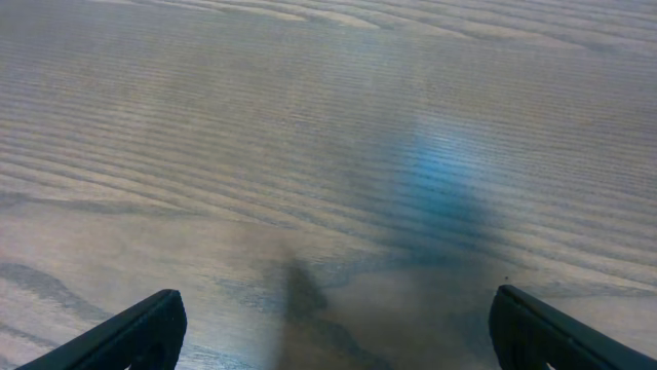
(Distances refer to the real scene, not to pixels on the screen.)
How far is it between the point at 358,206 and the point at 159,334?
13.1 centimetres

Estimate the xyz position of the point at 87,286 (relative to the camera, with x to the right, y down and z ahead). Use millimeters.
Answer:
(-132, 55, 180)

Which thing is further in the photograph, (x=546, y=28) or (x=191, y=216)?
(x=546, y=28)

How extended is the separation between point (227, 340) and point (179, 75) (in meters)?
0.193

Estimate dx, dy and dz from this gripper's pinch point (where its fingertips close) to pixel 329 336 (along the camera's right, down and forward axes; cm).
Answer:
(0.0, 4.1, 6.9)

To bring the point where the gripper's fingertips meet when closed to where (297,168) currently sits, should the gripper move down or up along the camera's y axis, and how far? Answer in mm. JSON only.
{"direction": "up", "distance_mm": 45}

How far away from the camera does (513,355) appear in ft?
0.276

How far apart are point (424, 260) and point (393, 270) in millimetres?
18

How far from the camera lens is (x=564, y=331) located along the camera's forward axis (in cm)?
6.6

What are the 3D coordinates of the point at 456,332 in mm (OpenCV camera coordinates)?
(62, 72, 163)

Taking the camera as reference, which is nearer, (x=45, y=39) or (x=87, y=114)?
(x=87, y=114)

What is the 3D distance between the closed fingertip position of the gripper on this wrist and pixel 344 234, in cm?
9.4

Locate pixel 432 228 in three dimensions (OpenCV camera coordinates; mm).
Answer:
(58, 24, 189)

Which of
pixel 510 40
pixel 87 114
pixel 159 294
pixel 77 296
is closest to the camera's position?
pixel 159 294

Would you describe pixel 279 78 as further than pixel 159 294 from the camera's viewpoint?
Yes

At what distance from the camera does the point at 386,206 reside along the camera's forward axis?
0.196m

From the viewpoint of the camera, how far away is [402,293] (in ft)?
0.567

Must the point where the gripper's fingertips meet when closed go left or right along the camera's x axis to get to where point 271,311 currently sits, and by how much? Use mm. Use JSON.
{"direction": "left", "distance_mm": 29}

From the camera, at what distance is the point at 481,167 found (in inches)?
8.12

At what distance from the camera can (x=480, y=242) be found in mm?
184

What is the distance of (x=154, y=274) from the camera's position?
7.15 inches

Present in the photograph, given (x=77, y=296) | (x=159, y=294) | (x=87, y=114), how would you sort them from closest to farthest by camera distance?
(x=159, y=294)
(x=77, y=296)
(x=87, y=114)

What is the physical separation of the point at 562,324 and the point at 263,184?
166mm

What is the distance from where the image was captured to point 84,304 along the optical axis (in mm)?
175

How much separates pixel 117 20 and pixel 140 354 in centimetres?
31.2

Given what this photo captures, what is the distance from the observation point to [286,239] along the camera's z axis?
18.8cm

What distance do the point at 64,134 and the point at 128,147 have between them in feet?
0.168
